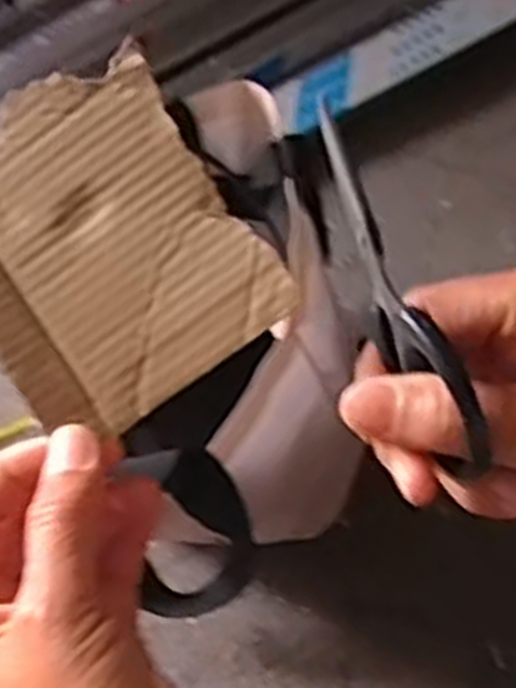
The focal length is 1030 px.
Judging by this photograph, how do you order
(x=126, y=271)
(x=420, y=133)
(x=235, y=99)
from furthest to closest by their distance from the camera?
(x=420, y=133)
(x=235, y=99)
(x=126, y=271)

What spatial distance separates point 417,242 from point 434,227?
1.31 inches

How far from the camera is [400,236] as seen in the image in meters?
1.04

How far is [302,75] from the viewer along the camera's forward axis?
1079 mm

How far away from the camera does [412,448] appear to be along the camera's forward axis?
30.5 cm

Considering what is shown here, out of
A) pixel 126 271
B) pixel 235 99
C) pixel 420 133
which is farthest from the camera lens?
pixel 420 133

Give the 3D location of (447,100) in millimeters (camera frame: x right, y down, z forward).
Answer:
(197, -252, 1139)

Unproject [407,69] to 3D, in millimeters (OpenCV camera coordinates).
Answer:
(153, -282, 1128)

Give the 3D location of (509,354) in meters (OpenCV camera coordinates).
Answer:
(0.077, 0.004, 0.326)

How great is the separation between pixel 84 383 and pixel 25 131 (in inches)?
3.16

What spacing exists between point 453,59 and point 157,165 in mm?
886

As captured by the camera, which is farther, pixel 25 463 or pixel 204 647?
pixel 204 647

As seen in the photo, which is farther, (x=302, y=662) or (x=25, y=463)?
(x=302, y=662)

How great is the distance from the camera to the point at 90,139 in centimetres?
32.2

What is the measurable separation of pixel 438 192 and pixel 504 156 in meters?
0.08

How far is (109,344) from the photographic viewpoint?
0.32 metres

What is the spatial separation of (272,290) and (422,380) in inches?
2.04

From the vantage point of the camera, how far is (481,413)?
0.29m

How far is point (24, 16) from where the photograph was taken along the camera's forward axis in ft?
3.78

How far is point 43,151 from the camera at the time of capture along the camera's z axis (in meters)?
0.32

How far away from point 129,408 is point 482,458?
0.352 feet

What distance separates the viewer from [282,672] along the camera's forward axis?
0.84 m
